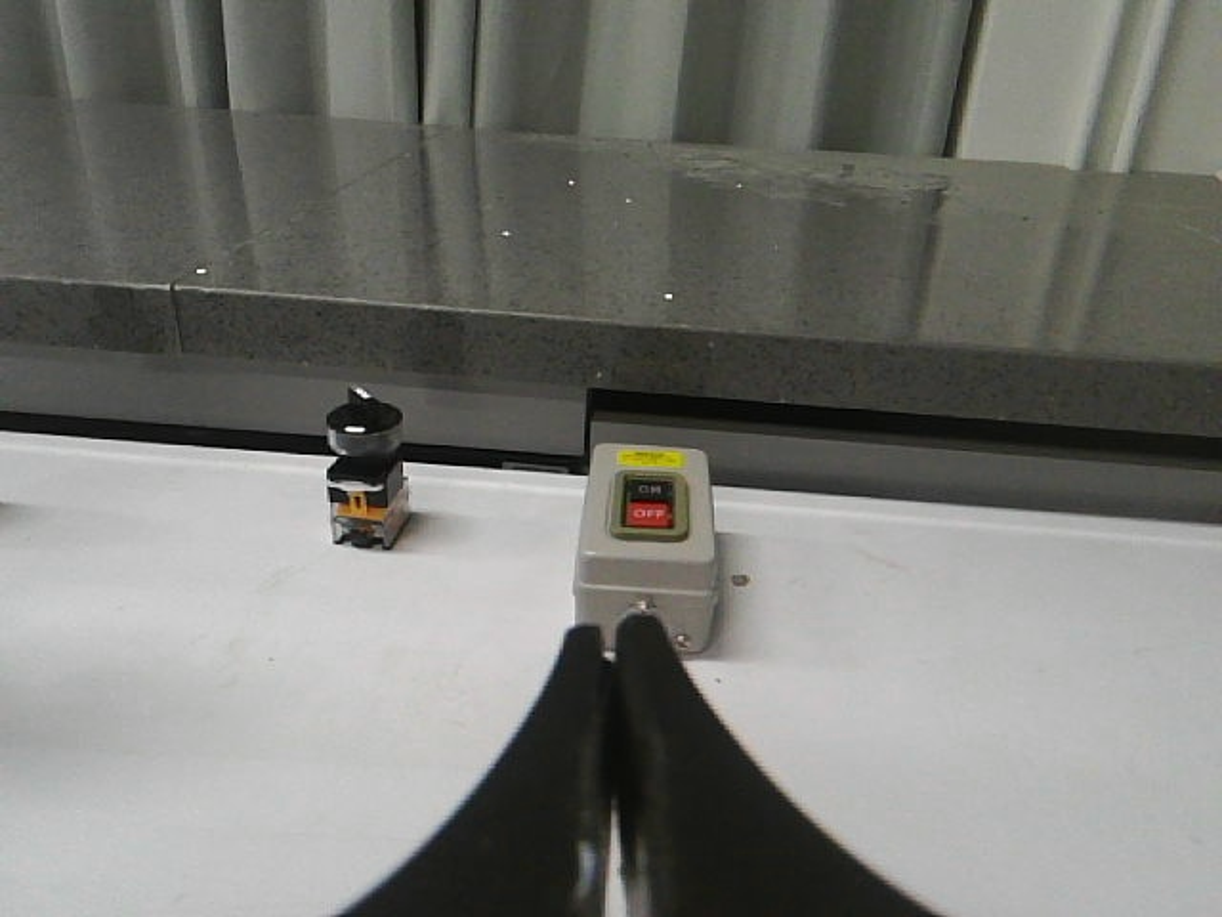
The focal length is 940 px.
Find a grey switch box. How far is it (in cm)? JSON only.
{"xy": [646, 545], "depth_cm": 38.2}
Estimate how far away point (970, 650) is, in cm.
41.1
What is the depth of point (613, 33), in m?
1.06
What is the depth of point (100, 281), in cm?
50.4
